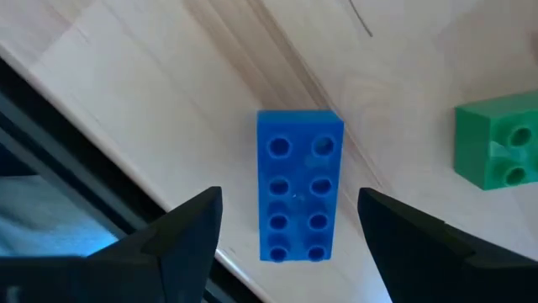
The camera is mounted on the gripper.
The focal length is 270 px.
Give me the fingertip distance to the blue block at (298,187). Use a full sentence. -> Distance from the claw tips to the blue block at (298,187) is estimated at 0.8 cm.
